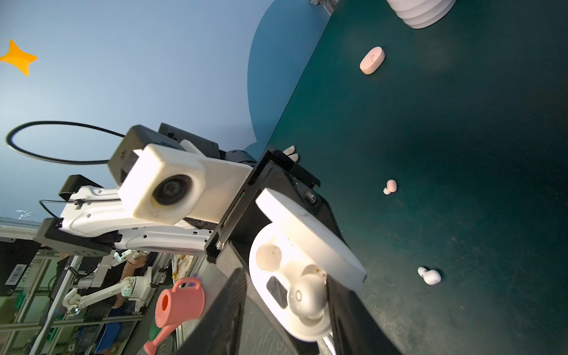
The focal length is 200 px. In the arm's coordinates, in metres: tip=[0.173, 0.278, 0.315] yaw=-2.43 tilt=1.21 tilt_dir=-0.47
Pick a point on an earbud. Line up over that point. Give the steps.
Earbud: at (308, 292)
Going straight down, the gripper lands at: (295, 276)
Gap right in the picture ≈ 0.010 m
Gap up in the picture ≈ -0.007 m
Picture right, in the arm's axes = (cos(yaw), sin(yaw)) = (cos(-2.43), sin(-2.43)) = (-0.757, -0.653)
Picture up, in the arm's axes = (-sin(yaw), cos(yaw)) = (0.653, -0.757)
Move = gap right * picture right + gap up * picture up = 0.010 * (-0.757, -0.653) + (-0.007) * (0.653, -0.757) = (-0.012, -0.001) m
New position = tip + move = (0.173, 0.278) + (-0.012, -0.001) = (0.161, 0.277) m
Distance to move = sqrt((-0.012)^2 + (-0.001)^2) = 0.012 m
Lined up to begin with (within 0.02 m)? 0.012 < 0.02, so yes
